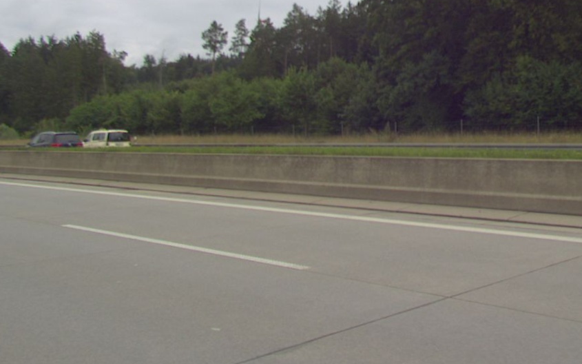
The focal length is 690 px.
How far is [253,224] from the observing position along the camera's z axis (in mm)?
11940

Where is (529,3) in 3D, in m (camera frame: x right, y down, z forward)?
(19.09, -13.85, 52.13)

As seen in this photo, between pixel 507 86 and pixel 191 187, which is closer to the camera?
pixel 191 187

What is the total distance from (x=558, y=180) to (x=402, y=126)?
203ft

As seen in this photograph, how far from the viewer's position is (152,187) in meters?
21.3

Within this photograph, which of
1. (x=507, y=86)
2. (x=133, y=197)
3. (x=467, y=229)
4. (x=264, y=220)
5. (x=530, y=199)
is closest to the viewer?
(x=467, y=229)

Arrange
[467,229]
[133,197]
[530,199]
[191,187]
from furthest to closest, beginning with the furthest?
1. [191,187]
2. [133,197]
3. [530,199]
4. [467,229]

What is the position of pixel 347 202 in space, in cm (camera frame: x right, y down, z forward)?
(125, 42, 1505)

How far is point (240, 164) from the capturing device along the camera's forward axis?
60.4 feet

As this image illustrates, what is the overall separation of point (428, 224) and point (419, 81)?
47.0 meters

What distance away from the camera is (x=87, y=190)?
21.3 metres

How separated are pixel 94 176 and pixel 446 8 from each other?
126 ft

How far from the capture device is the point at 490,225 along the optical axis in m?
10.6

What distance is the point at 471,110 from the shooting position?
2170 inches

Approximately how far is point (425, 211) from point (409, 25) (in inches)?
2336

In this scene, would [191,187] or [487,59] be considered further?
[487,59]

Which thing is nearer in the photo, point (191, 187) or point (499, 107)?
point (191, 187)

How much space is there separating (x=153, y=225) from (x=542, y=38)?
45265 millimetres

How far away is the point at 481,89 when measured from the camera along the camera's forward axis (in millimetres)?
55348

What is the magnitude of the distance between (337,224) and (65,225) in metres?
4.78

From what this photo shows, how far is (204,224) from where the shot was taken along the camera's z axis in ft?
39.8

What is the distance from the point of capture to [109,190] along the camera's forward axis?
71.7 feet

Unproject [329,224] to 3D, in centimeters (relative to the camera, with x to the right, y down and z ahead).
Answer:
(66, 68, 1155)
